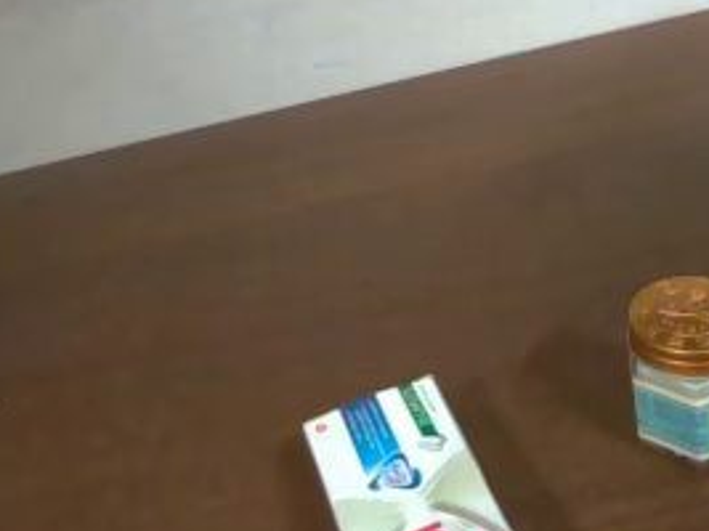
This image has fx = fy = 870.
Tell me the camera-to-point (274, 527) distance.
approx. 0.322 metres
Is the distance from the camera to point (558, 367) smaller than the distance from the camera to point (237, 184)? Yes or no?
yes
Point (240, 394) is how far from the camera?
approx. 0.385 metres
